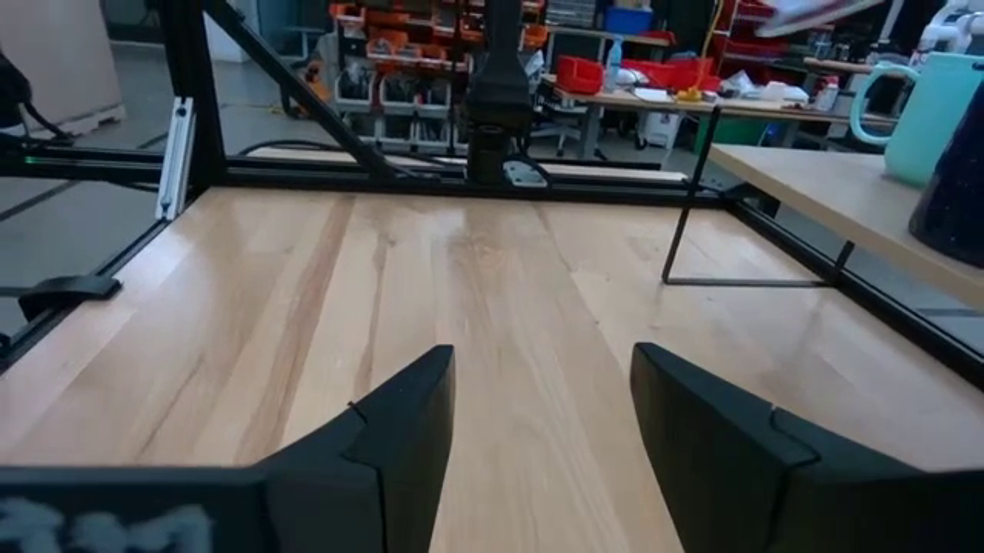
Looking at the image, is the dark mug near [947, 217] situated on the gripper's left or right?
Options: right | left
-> right
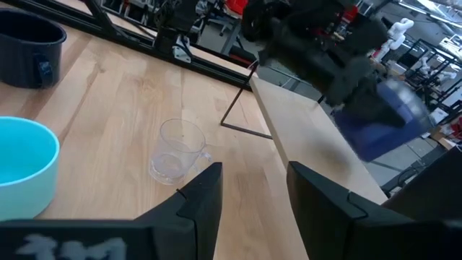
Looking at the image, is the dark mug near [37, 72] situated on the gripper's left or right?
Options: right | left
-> left
